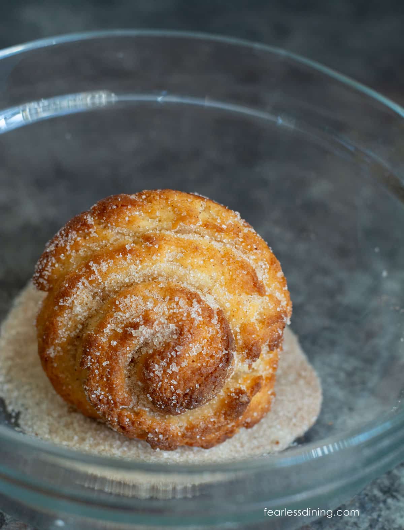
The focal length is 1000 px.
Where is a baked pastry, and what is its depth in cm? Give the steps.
Pixel: (163, 317)
Endpoints: (78, 215), (251, 425)
Size in pixels = √((251 - 78)² + (425 - 215)²) = 272 px
Physical size ≈ 7.2 cm
Depth = focal length · physical size / size in pixels = 1000 · 7.2 / 272 = 26.5 cm
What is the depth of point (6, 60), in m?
0.330
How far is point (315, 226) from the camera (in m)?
0.348
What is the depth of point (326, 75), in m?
0.343
